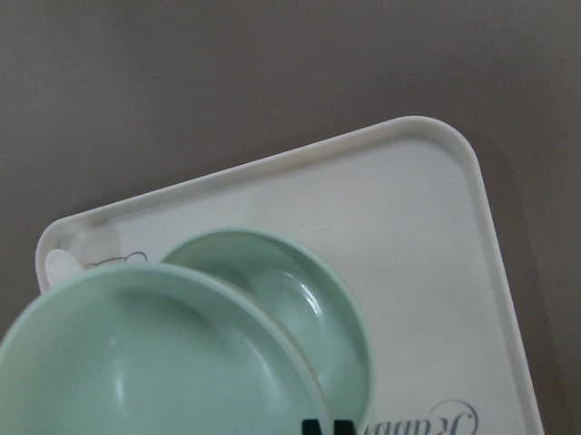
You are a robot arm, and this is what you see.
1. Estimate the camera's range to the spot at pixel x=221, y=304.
About 0.200 m from the camera.
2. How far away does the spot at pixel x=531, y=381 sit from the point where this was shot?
The spot at pixel x=531, y=381 sits about 0.219 m away.
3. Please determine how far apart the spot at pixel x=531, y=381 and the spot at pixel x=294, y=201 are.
Roughly 0.160 m in a straight line.
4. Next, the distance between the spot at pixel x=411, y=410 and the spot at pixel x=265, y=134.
Approximately 0.183 m.
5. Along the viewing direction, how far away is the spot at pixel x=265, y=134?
Its depth is about 0.260 m.
